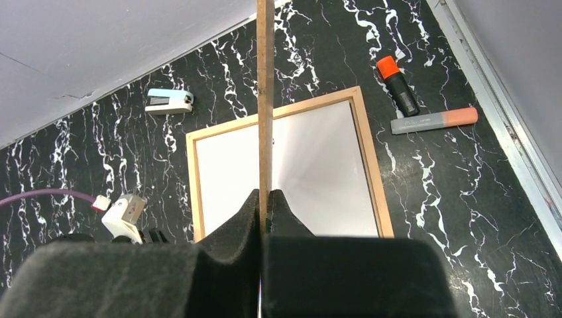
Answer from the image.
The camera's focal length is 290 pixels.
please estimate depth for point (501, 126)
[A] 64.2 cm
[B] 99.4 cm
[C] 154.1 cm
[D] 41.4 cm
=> [D]
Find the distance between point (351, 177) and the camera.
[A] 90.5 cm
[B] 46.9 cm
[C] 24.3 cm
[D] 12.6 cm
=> [B]
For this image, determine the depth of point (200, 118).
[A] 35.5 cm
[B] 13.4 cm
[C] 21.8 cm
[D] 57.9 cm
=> [D]
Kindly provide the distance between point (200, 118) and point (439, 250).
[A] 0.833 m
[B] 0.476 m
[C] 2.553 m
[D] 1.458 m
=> [B]
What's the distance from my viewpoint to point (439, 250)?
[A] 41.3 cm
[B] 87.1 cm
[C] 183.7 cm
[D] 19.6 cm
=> [A]
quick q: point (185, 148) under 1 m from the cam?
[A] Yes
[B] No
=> [A]
